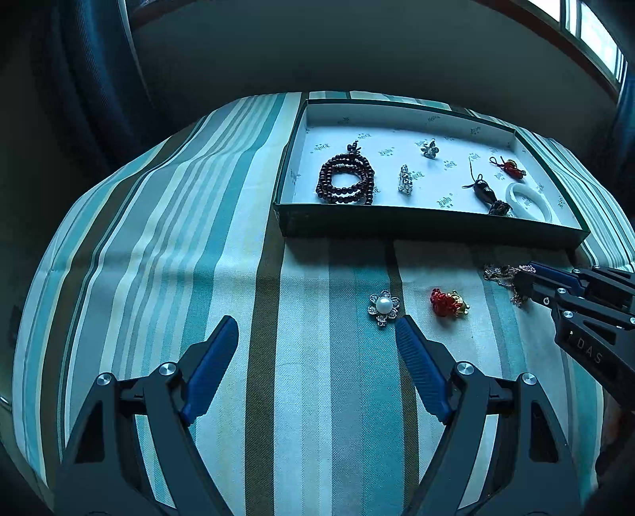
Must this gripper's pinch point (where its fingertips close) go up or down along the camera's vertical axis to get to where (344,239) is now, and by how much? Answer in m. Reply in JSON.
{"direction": "up", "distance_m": 0.048}

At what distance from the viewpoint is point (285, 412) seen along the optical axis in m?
0.115

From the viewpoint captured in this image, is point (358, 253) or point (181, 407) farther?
point (358, 253)

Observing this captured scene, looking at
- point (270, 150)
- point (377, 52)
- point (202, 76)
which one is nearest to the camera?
point (270, 150)

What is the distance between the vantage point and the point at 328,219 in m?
0.163

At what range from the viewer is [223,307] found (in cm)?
15.3

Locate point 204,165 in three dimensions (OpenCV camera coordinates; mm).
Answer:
(-132, -108, 251)

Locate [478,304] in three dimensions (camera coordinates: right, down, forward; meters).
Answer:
(0.114, 0.034, 0.143)

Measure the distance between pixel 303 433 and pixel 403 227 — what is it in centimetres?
14.7

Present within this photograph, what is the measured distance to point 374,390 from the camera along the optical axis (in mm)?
120

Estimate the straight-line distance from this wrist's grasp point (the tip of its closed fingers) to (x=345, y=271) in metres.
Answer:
0.046

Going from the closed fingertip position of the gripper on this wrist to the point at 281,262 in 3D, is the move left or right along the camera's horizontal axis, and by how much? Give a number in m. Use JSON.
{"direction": "left", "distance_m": 0.025}

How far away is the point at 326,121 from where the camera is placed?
288 mm

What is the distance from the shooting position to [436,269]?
16.1 centimetres

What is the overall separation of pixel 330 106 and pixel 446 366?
31.0 centimetres

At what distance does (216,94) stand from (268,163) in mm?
592

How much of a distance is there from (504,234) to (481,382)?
5.90 inches

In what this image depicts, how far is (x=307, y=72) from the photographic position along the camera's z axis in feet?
1.797

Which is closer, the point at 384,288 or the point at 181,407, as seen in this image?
the point at 181,407

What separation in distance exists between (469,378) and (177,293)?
18.4 cm

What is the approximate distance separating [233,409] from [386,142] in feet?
0.974

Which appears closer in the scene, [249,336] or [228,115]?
[249,336]

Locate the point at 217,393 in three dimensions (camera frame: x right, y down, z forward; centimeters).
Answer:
(-6.0, 8.2, 12.1)

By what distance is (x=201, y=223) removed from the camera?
199mm

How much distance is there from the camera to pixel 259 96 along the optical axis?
431mm

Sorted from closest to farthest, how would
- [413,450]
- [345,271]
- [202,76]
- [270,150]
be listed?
[413,450], [345,271], [270,150], [202,76]

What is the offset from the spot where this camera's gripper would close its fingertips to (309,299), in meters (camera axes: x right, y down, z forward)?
(-0.005, -0.008, 0.024)
